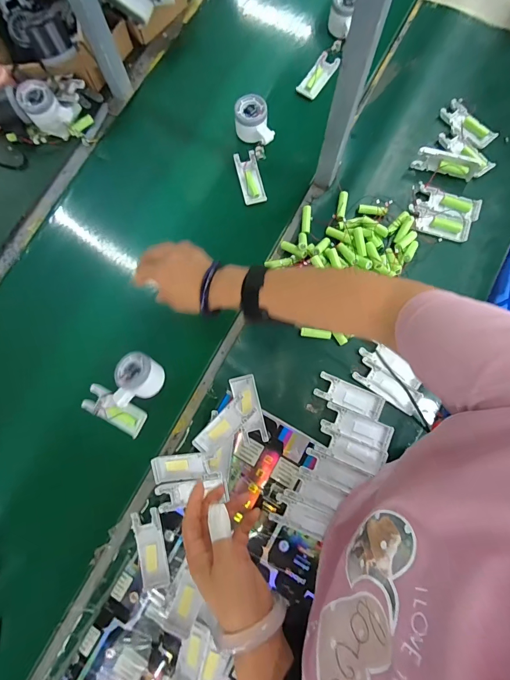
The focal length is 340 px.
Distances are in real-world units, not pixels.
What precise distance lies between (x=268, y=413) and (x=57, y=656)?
0.459 metres

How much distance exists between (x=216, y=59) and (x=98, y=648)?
1056 millimetres

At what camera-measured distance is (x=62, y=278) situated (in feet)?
2.190

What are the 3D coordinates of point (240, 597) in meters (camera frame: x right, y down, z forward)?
(-0.013, 0.238, 0.312)

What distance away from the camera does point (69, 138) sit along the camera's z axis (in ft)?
2.134

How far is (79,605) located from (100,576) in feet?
0.158

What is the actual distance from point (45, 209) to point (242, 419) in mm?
536

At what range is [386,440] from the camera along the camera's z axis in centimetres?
52.3

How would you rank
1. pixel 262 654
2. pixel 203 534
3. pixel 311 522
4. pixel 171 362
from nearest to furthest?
pixel 262 654 → pixel 203 534 → pixel 311 522 → pixel 171 362

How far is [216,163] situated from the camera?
633mm

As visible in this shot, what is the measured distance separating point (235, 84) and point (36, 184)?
1.430 ft

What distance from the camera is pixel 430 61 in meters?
0.669

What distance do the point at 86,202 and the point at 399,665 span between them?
75.7 centimetres

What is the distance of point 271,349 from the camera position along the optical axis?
555 millimetres

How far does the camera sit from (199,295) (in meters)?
0.406

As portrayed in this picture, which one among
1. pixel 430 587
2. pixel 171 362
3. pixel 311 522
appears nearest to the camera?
pixel 430 587

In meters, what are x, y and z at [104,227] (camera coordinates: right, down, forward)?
(-0.287, -0.214, 0.648)

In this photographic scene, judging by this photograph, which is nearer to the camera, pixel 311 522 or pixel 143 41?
pixel 311 522

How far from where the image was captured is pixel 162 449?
54.2 centimetres

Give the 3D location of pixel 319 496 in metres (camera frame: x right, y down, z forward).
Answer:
(0.098, 0.237, 0.511)

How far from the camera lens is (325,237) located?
1.911 feet

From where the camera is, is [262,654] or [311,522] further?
[311,522]

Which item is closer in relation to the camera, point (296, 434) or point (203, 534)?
point (203, 534)
